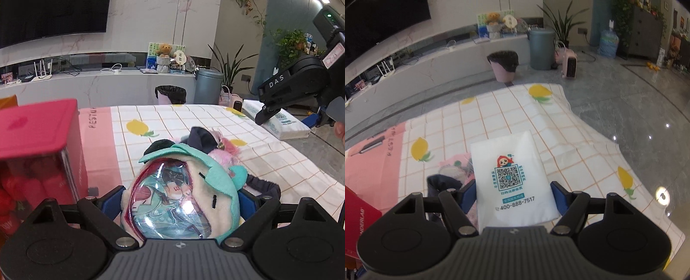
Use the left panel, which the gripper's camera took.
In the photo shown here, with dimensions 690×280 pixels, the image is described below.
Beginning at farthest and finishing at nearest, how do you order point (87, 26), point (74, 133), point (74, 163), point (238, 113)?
point (87, 26), point (238, 113), point (74, 133), point (74, 163)

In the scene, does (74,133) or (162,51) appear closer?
(74,133)

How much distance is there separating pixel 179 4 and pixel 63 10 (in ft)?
3.696

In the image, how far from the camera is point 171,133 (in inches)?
15.52

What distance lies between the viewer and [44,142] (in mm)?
109

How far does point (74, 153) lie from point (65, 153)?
0.126 ft

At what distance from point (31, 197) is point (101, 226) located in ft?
0.338

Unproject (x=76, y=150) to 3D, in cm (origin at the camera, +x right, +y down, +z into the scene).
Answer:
(-9.5, 0.9, 16.7)

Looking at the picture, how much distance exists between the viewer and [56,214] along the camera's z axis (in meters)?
0.070

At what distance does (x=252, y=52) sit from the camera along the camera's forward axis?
2065 millimetres

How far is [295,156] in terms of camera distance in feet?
1.157

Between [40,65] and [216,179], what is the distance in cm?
188.2

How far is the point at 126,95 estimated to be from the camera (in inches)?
62.39

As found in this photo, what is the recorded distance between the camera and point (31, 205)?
12.0 centimetres

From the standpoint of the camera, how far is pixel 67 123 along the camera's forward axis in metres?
0.138

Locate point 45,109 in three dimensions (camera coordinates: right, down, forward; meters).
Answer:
(-0.134, -0.033, 0.160)

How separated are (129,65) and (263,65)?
178.9 cm

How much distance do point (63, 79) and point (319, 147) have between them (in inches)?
94.84

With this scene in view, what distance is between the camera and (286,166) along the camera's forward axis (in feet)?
1.035

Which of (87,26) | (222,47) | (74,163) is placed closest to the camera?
(74,163)

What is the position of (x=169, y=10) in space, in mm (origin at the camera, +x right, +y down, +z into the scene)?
(-42, -1291, 1519)

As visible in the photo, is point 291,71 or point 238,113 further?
point 238,113

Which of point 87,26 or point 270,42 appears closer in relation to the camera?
point 87,26
